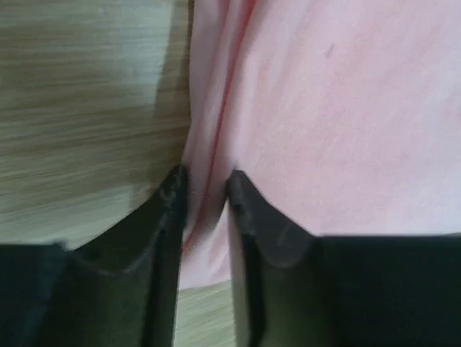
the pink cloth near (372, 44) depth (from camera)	17 centimetres
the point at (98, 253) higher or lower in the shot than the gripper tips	lower
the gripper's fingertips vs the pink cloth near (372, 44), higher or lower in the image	lower
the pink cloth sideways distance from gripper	right by 7 centimetres
